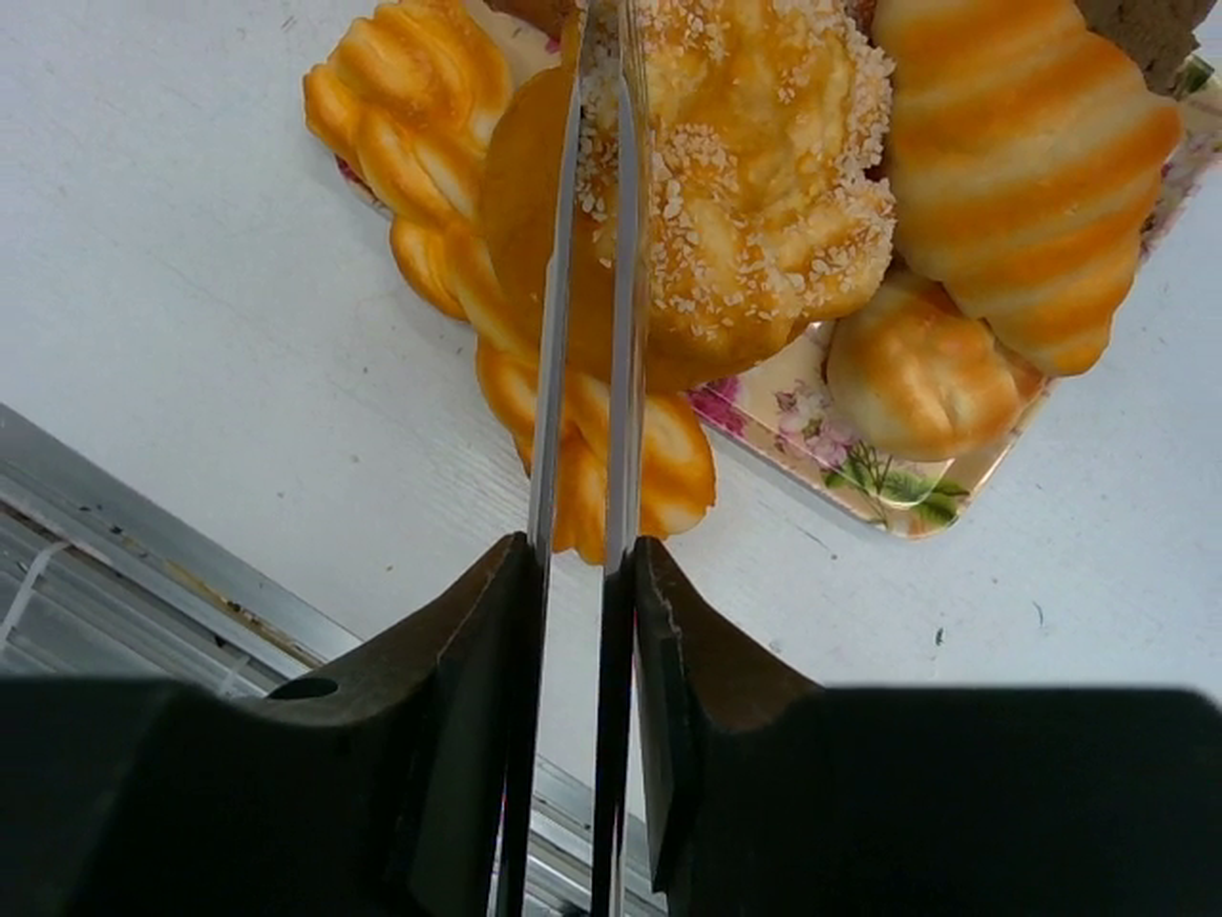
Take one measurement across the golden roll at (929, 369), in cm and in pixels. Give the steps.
True size ≈ 5.7 cm
Edge pixels: (866, 439), (976, 319)
Apparent size = √((976 - 866)² + (439 - 319)²) = 163 px
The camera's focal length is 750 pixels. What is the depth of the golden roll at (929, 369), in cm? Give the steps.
Distance = focal length · true size / apparent size = 750 · 5.7 / 163 = 26.2 cm
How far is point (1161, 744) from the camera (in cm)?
3.3
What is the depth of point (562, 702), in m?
0.344
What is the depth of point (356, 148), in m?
0.269
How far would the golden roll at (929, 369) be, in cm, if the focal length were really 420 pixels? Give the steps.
Distance = focal length · true size / apparent size = 420 · 5.7 / 163 = 14.7 cm
